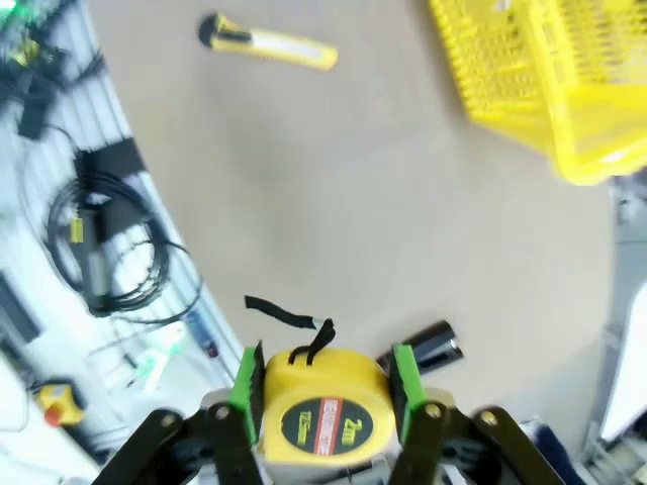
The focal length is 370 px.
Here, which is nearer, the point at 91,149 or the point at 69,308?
the point at 91,149

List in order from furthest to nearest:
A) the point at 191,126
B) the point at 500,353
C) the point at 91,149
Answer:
the point at 500,353 > the point at 91,149 > the point at 191,126

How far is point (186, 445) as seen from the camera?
0.09 meters

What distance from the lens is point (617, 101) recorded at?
1.010 ft

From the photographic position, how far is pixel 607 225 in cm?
46.9

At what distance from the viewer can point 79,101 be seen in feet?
1.43

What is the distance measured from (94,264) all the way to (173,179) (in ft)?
0.77

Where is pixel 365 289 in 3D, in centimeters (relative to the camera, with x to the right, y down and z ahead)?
(5.1, 4.8, 44.1)

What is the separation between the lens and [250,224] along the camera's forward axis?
0.39 metres

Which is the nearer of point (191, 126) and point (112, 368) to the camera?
point (191, 126)

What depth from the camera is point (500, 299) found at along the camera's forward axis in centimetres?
48.0

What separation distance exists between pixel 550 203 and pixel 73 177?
2.313ft

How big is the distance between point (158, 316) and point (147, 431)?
54.0cm

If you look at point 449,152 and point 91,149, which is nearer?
point 449,152

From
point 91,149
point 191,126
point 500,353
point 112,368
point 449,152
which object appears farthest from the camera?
point 112,368

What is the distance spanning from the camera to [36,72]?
1.269ft

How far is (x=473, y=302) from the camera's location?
0.47 meters

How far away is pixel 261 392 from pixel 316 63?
0.32 m

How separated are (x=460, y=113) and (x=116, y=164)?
0.47 metres

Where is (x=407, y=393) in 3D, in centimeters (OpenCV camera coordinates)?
(2.6, 4.5, 10.7)

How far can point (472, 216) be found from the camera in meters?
0.43

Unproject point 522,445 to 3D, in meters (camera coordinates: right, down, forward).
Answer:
(0.052, 0.051, 0.076)

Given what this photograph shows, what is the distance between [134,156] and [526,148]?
53.3 cm
